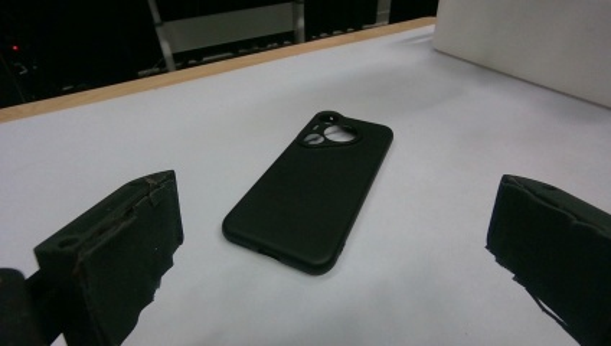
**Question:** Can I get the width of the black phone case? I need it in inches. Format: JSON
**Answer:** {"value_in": 3.0}

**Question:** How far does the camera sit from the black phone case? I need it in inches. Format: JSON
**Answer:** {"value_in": 8.5}

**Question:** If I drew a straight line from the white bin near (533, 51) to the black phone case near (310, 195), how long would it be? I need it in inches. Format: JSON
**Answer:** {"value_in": 12.7}

